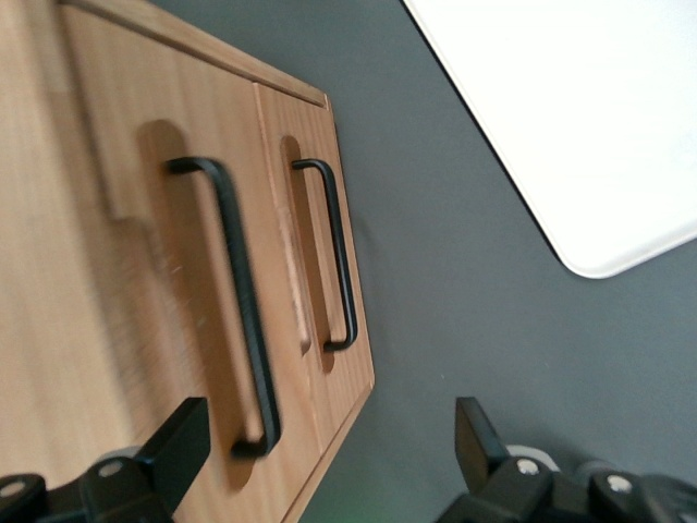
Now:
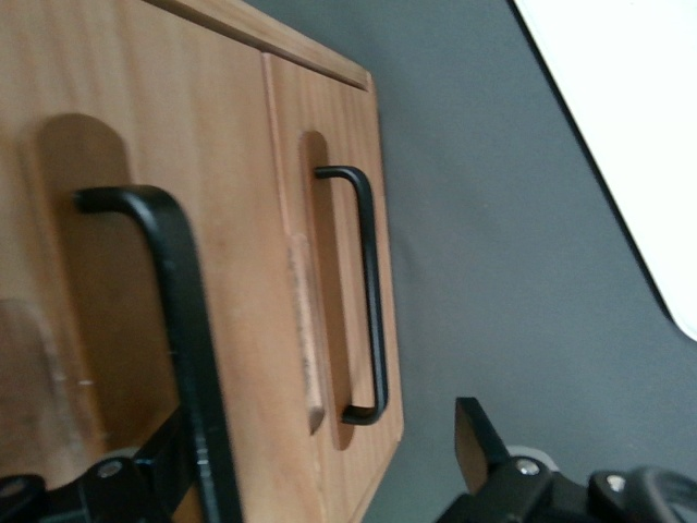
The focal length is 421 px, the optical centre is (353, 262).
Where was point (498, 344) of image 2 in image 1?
[442, 299]
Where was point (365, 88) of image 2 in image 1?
[323, 106]
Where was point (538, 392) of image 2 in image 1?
[476, 334]
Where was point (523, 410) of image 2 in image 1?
[466, 350]
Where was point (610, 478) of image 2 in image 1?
on the gripper
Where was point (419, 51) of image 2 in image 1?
[362, 77]
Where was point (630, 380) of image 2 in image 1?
[540, 314]
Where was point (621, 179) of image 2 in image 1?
[515, 162]
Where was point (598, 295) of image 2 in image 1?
[510, 251]
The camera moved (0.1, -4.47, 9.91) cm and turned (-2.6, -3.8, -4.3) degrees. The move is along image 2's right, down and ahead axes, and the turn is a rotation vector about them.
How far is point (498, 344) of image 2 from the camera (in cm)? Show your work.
Same point in image 1: (442, 299)
Lens distortion: small
With the camera's turn undone = (442, 299) rotated by (2.6, 3.8, 4.3) degrees = (469, 288)
Disparity in y = 288 − 344 = -56 px
Pixels from centre = 288 − 262 = 26 px
Depth = (focal length × move down − pixels from centre × move ahead) / disparity = (421 × (-4.47) − 26 × 9.91) / (-56) = (-1881.87 − 257.66) / (-56) = -2139.53 / (-56) = 38.2 cm
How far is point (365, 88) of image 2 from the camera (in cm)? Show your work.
Same point in image 1: (323, 106)
Lens distortion: small
With the camera's turn undone = (323, 106) rotated by (2.6, 3.8, 4.3) degrees = (363, 83)
Disparity in y = 83 − 88 = -5 px, too small to triangulate
Estimated depth ≈ 34.7 cm
